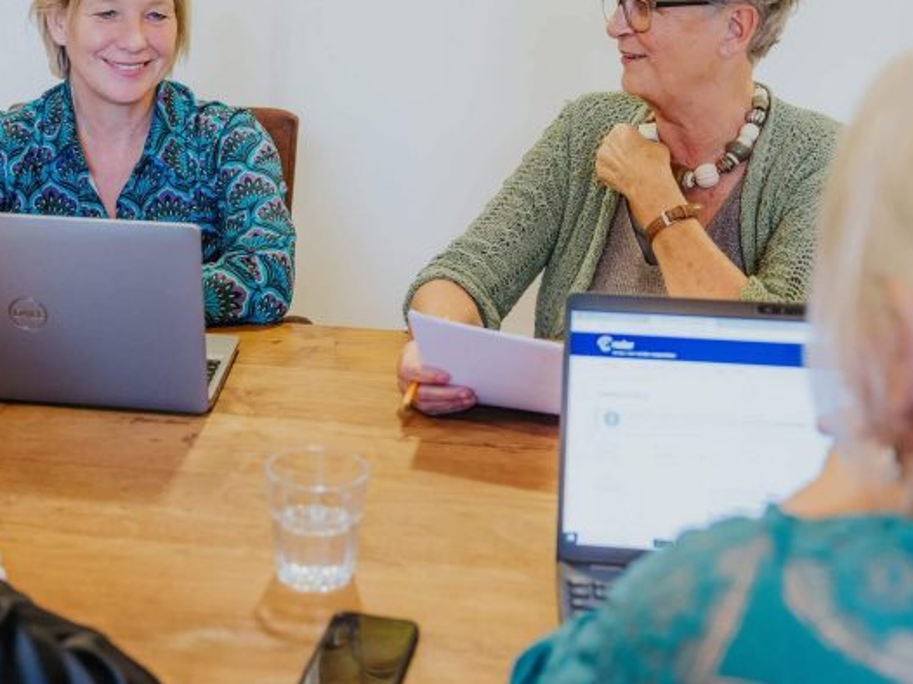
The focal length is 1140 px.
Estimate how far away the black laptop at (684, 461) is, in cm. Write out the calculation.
Endpoints: (578, 294), (578, 613)
True size ~ 27.7 cm
Size in the image = 613 - 294 = 319 px
Distance = focal length * true size / size in the image = 1140 * 27.7 / 319 = 99.0 cm
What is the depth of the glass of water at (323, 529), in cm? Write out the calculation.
Endpoints: (316, 446), (316, 594)
True size ~ 12.6 cm
Size in the image = 594 - 446 = 148 px
Distance = focal length * true size / size in the image = 1140 * 12.6 / 148 = 97.1 cm
